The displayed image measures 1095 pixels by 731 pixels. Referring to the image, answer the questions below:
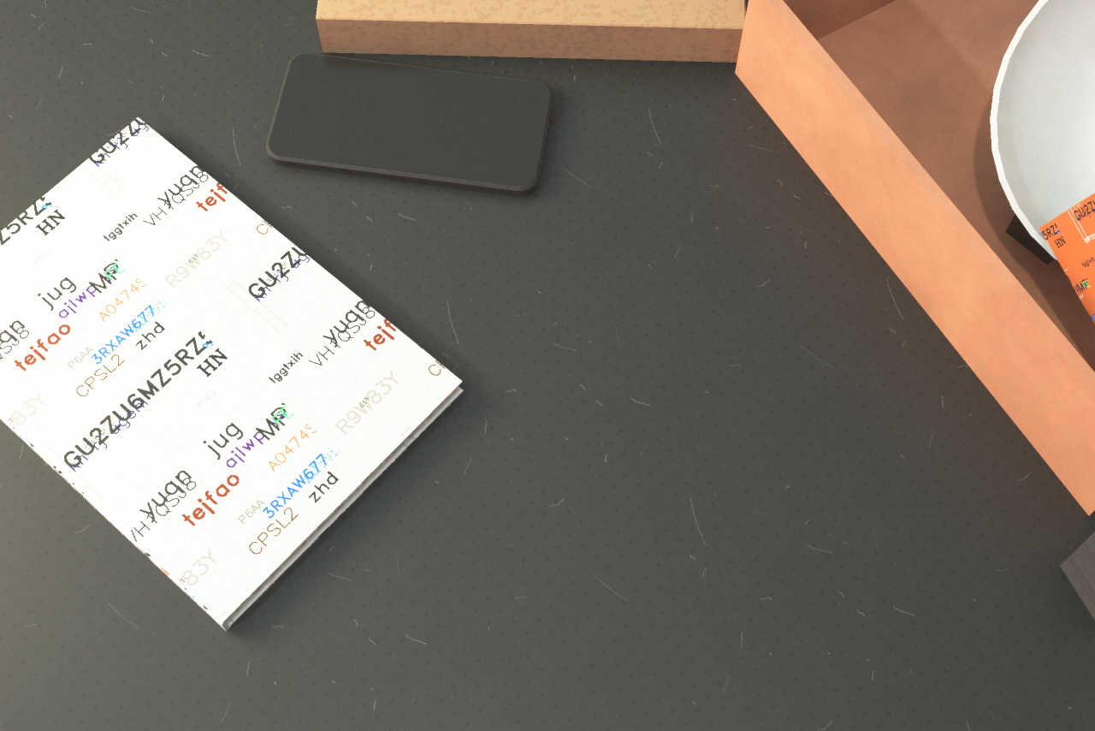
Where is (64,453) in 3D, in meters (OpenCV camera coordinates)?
(-0.230, 0.042, 0.697)

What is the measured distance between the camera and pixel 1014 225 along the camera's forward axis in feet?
2.46

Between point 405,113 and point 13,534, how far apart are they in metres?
0.29

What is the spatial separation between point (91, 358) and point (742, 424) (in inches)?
12.60

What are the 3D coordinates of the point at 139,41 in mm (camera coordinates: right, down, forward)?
(-227, -180, 815)

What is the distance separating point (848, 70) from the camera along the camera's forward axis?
31.62 inches

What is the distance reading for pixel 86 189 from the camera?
760 millimetres

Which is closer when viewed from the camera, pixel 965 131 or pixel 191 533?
pixel 191 533

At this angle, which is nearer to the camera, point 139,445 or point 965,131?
point 139,445

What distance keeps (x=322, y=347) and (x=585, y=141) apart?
18.4 centimetres

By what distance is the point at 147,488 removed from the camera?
27.13 inches

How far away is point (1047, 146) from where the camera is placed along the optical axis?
0.72m

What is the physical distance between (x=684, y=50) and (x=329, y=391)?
27.3 centimetres

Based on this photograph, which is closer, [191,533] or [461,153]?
[191,533]

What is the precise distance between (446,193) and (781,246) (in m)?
0.18

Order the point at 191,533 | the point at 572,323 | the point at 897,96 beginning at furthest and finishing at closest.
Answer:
the point at 897,96, the point at 572,323, the point at 191,533

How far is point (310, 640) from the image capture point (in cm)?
67.0

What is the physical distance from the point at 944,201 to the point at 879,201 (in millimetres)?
51

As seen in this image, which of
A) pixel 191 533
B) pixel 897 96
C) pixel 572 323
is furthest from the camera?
pixel 897 96

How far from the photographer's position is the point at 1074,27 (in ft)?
2.35

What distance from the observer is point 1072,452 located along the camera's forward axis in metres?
0.68

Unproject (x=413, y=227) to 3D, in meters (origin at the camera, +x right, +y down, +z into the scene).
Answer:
(-0.070, -0.072, 0.764)

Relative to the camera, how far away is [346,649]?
0.67 m
